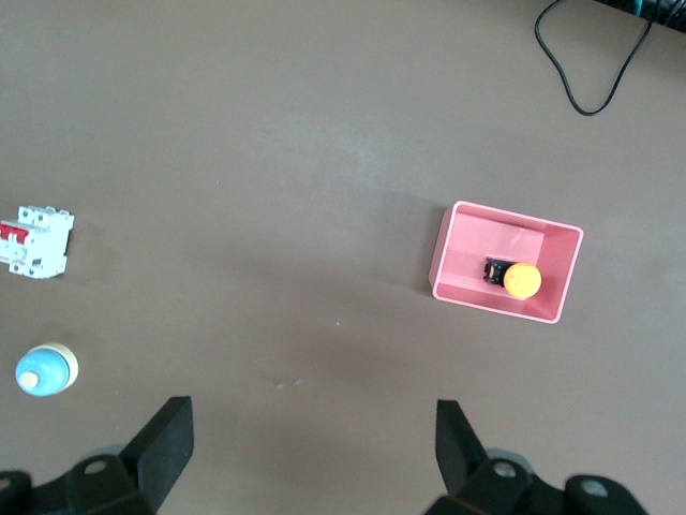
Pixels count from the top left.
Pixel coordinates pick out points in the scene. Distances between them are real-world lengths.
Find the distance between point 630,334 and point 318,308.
It comes to 40.4 cm.
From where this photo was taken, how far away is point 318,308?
I'd say 52.8 cm.
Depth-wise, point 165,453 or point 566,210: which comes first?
The closer one is point 165,453.
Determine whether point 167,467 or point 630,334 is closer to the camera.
It's point 167,467.
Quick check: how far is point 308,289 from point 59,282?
Best guess: 31.8 cm.
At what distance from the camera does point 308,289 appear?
It's 52.4 cm away.
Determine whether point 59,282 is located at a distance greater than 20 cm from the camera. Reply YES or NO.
YES.
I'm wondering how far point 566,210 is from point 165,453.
Estimated: 52.1 cm.
